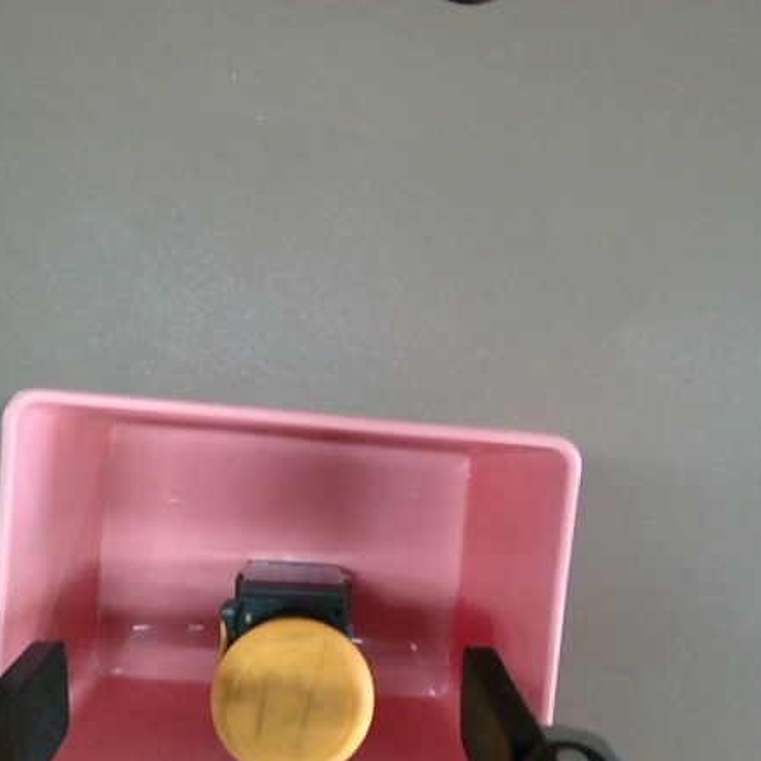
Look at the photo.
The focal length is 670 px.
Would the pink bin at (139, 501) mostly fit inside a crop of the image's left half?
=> Yes
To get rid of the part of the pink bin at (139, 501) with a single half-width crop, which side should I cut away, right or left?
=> Left
